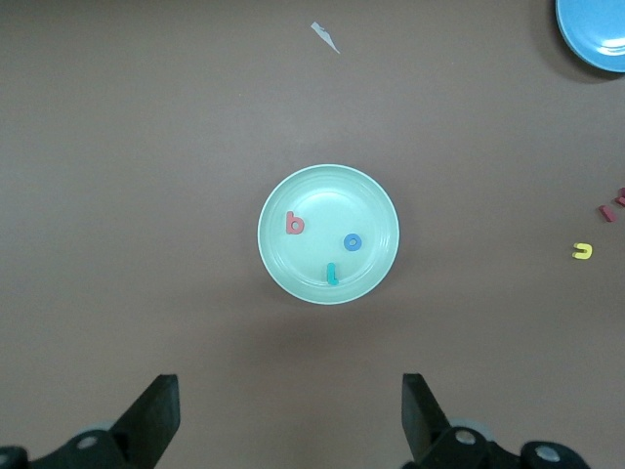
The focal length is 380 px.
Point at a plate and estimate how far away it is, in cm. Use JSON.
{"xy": [328, 225], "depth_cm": 54.8}
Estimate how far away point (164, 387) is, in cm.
13.7
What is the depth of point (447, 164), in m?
0.545
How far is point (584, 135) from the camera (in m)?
0.544
